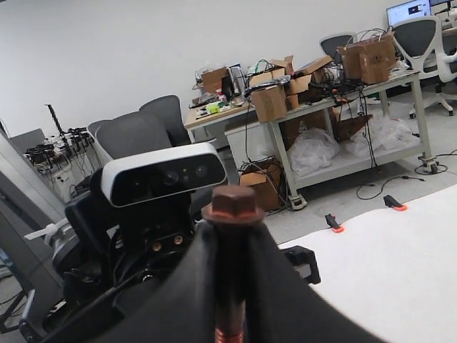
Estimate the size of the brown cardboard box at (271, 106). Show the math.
Actual size ≈ 19.7 cm
Opposite edges: (265, 88), (275, 119)
Size in pixels = sqrt((275 - 265)^2 + (119 - 88)^2) = 33 px
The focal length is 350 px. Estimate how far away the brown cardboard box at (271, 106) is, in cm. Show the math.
Depth = focal length * actual size / size in pixels = 350 * 19.7 / 33 = 208.9 cm
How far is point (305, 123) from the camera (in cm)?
259.0
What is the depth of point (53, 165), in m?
3.51
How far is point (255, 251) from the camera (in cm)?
9.9
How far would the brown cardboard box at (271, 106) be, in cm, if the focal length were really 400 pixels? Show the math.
Depth = focal length * actual size / size in pixels = 400 * 19.7 / 33 = 238.8 cm
